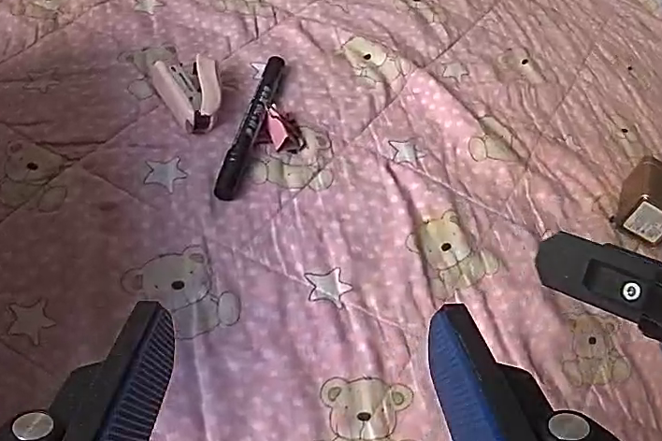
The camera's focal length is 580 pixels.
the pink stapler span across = 4.2 centimetres.
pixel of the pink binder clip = <282, 131>
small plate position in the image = Not in frame.
